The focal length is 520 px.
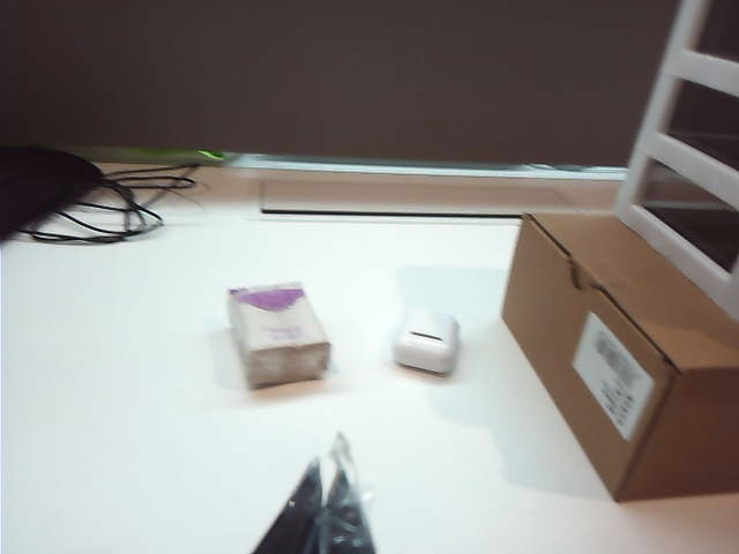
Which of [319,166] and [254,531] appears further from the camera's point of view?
[319,166]

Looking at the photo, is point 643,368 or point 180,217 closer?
point 643,368

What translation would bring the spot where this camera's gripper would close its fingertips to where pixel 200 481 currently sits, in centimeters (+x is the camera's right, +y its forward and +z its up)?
(-8.1, 17.0, -6.5)

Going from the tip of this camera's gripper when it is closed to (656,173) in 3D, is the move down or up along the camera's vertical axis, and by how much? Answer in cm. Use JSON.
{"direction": "up", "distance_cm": 10.6}

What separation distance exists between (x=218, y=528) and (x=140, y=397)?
102mm

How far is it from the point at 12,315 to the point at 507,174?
580mm

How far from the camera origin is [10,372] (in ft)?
1.04

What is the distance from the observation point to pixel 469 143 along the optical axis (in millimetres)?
675

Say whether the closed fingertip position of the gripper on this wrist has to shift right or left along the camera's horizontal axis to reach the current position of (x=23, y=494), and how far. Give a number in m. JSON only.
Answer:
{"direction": "left", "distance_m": 0.160}

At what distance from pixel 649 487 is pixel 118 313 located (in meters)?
0.35

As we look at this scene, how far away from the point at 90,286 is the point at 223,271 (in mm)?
97

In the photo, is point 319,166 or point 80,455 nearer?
point 80,455

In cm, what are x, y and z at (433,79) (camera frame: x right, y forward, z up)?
(6.5, 62.6, 23.8)

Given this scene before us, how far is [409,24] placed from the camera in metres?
0.59

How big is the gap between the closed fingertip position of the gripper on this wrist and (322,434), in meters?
0.21

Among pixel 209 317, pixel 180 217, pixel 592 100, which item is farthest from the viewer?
pixel 592 100

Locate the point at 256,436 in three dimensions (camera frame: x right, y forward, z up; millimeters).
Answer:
(-68, 293, -88)

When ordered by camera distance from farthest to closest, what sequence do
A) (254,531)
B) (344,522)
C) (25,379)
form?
(25,379) > (254,531) > (344,522)

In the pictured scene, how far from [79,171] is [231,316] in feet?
1.07

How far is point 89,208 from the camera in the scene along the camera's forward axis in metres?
0.51

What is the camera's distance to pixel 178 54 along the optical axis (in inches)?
23.37

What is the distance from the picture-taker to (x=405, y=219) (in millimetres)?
561

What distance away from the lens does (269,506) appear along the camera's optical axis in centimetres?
25.8

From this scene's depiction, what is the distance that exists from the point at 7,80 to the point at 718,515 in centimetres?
77.1

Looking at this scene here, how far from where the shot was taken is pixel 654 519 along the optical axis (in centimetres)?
27.2

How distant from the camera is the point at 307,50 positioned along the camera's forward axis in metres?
0.60

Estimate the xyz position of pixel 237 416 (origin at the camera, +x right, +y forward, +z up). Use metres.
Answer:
(-0.082, 0.305, -0.080)
